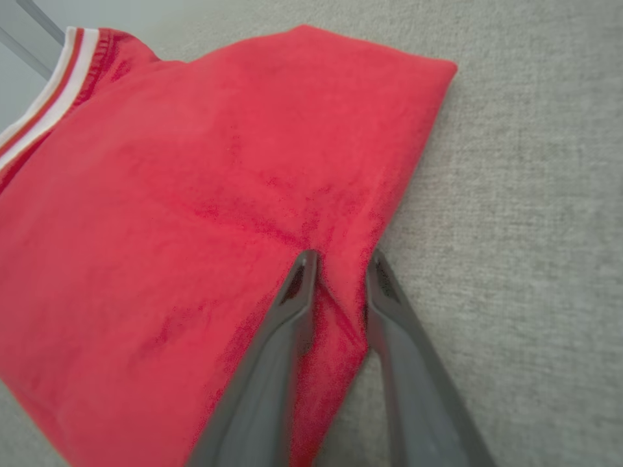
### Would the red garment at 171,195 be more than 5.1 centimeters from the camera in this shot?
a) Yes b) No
a

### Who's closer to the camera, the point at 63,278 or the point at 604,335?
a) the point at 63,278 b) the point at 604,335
b

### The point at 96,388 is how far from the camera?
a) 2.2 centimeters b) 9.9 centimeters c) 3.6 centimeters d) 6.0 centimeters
b

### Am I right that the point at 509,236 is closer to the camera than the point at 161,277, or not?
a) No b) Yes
b

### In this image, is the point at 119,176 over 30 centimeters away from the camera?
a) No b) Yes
a

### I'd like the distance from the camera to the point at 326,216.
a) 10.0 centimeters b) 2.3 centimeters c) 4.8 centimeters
a

